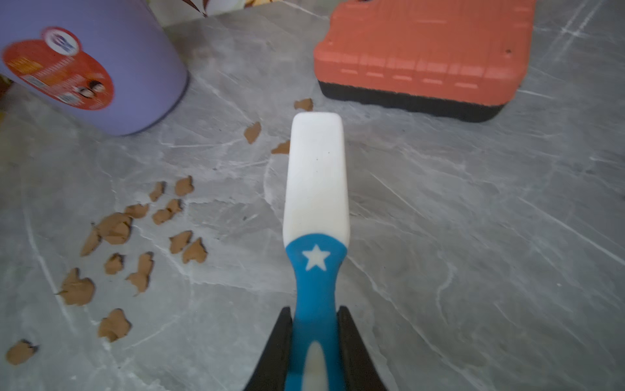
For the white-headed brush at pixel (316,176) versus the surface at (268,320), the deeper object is the surface at (268,320).
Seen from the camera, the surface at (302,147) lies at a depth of 5 inches.
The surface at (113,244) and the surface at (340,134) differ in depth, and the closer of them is the surface at (340,134).
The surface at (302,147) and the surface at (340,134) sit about 1 inch from each other.
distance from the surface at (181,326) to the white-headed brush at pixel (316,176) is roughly 7 inches
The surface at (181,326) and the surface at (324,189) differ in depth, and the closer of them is the surface at (324,189).
